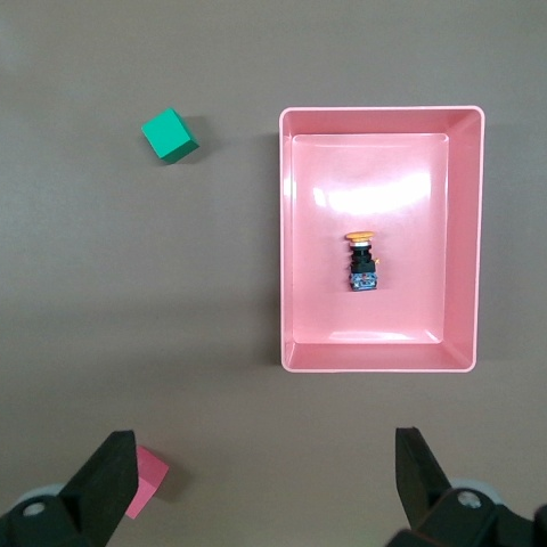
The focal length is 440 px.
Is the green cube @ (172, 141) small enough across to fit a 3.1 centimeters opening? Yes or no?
No.
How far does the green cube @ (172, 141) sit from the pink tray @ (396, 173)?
30.5 centimeters.
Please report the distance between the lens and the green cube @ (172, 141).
57.3 centimeters.
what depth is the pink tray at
61.6 centimeters.
